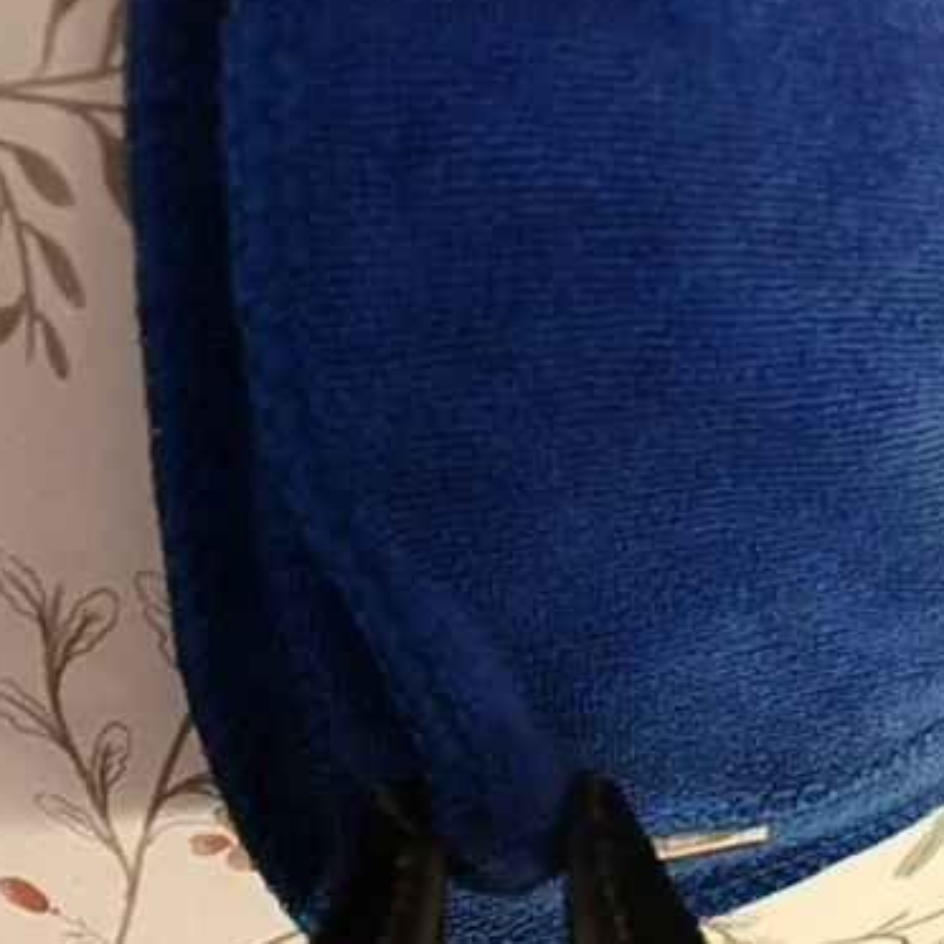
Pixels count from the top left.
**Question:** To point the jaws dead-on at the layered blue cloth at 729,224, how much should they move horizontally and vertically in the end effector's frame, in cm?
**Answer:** right 2.3, then up 6.4

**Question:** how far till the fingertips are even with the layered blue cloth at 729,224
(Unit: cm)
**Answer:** 2.4

